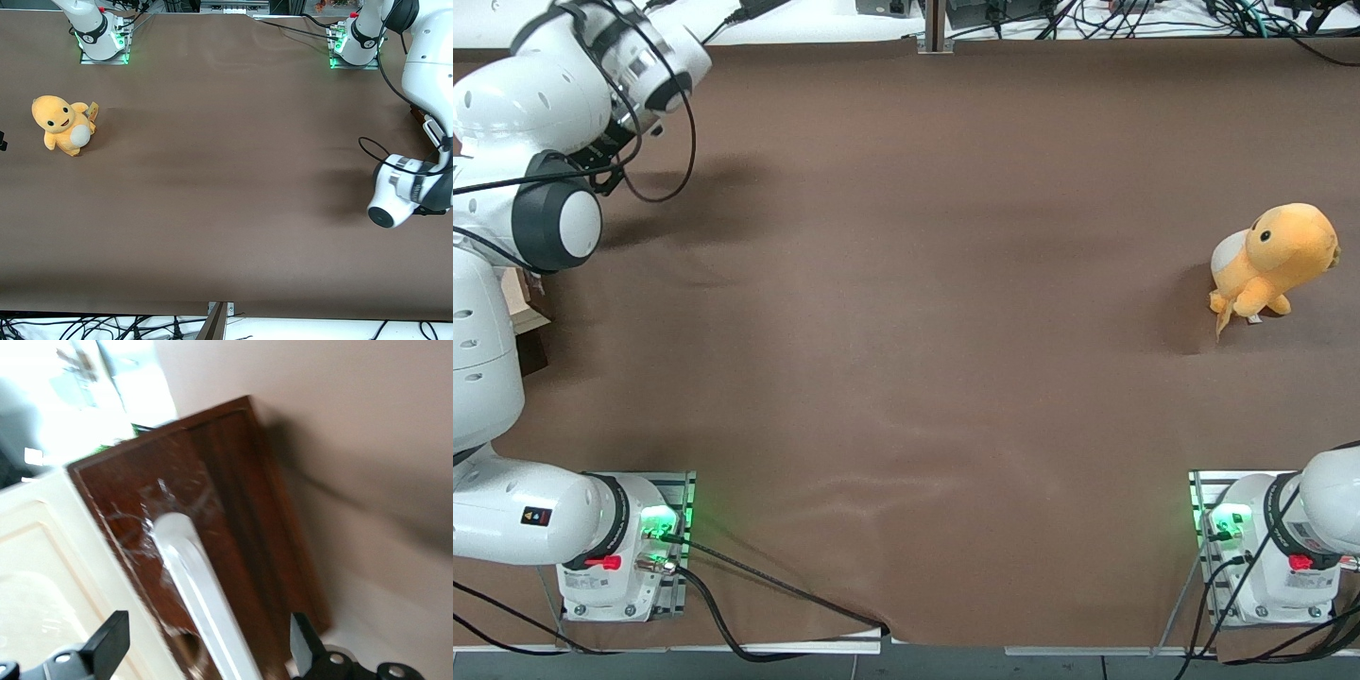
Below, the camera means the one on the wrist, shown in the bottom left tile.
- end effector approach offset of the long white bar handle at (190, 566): 10.4 cm
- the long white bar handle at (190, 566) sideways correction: left by 2.5 cm
